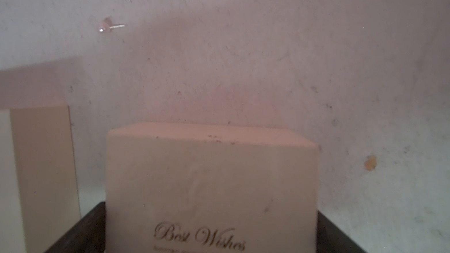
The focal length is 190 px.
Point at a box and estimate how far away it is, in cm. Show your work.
Location: (176, 226)
Edge pixels: (106, 199), (316, 199)
Size in the image = 316 - 106 = 210 px
Physical size ~ 8.5 cm
Depth = focal length * physical size / size in the image = 190 * 8.5 / 210 = 7.7 cm
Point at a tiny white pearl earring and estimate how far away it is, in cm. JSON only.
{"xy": [107, 25], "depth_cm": 12.5}
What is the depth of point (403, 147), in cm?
10.3
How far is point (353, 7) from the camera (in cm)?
10.4
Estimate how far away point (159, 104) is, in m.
0.122
